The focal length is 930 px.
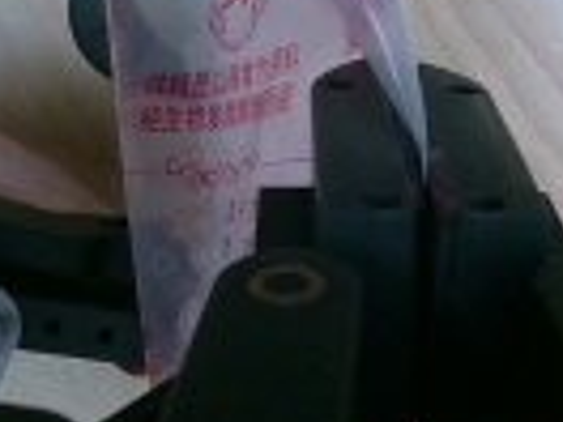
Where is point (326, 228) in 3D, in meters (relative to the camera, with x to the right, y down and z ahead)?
(0.004, 0.001, 0.084)

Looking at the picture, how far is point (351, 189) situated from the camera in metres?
0.087

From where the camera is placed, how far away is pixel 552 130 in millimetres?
298

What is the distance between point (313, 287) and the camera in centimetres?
7.7

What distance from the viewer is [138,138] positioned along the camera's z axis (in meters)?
0.178

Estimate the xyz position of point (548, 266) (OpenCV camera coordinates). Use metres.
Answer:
(0.023, 0.005, 0.080)

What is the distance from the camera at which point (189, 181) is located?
17.1 cm

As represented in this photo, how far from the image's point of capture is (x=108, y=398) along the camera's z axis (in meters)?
0.313

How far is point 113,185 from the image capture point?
0.300 meters

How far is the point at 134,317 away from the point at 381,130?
0.095m

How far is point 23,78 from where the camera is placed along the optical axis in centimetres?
29.2

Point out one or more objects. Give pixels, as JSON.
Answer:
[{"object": "bag", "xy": [236, 44]}]

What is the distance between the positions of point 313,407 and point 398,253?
2.4cm
